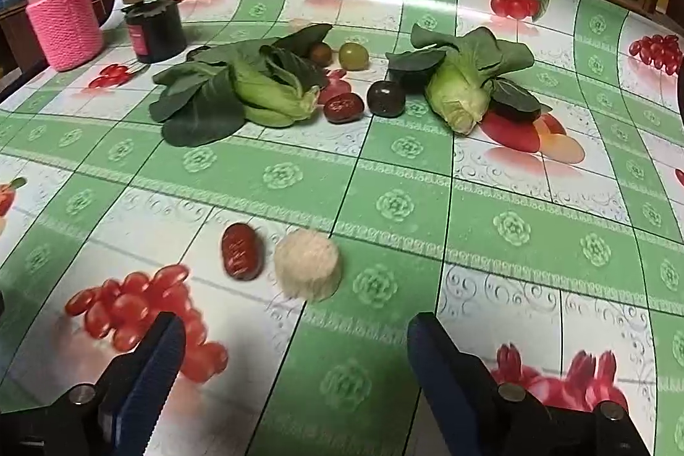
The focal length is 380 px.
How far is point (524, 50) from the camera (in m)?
0.237
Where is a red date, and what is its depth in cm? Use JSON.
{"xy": [240, 241], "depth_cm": 17.4}
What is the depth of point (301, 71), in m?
0.265
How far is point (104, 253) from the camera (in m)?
0.195
